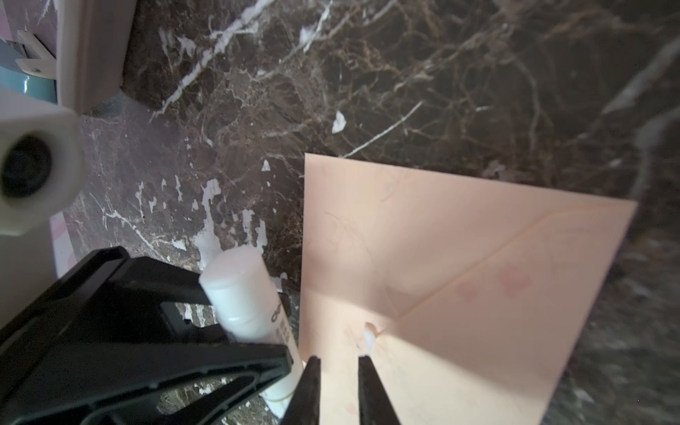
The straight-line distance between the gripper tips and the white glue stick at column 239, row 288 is 4.3 cm.
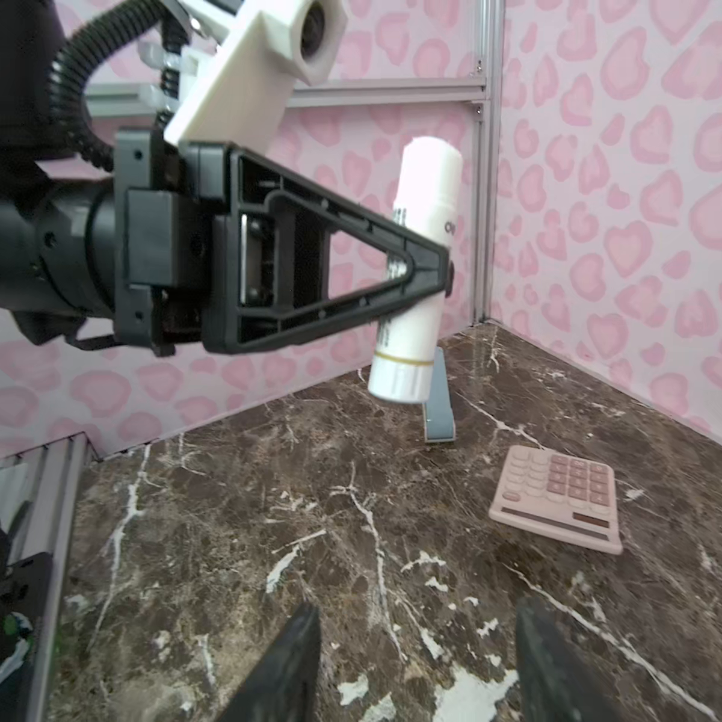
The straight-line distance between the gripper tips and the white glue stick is 12.9 cm.
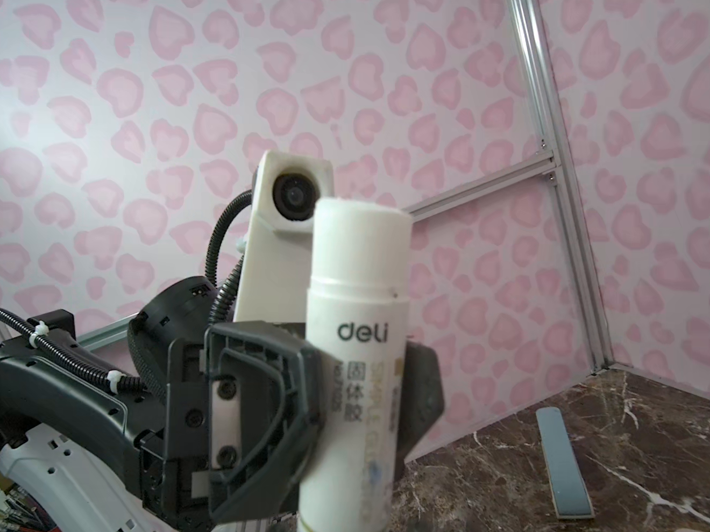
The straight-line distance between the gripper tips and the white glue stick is 5.0 cm.
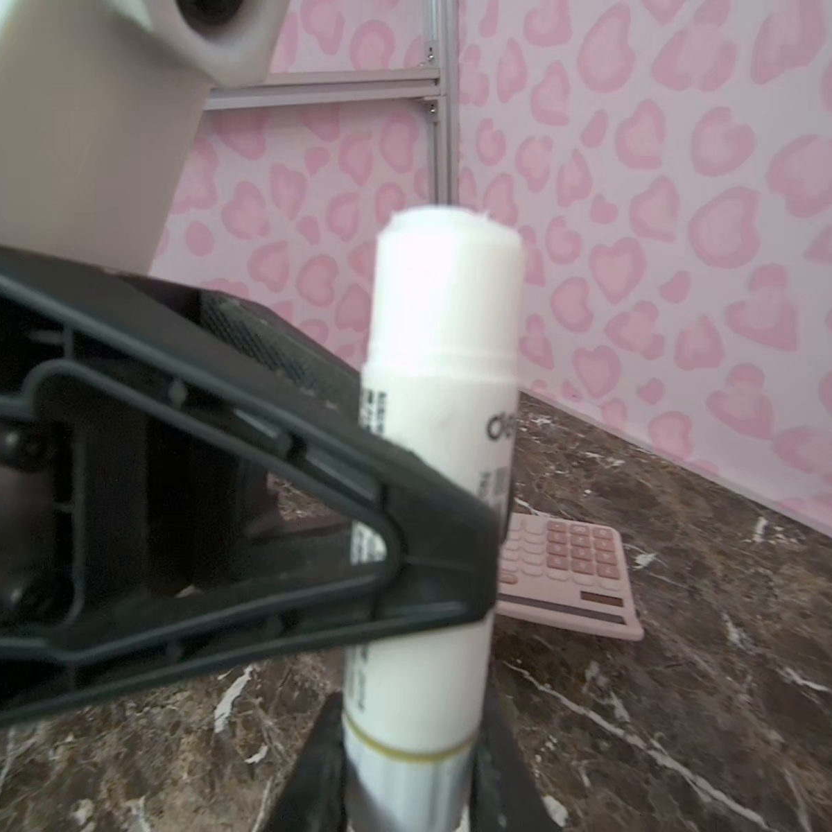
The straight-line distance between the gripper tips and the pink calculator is 37.0 cm.
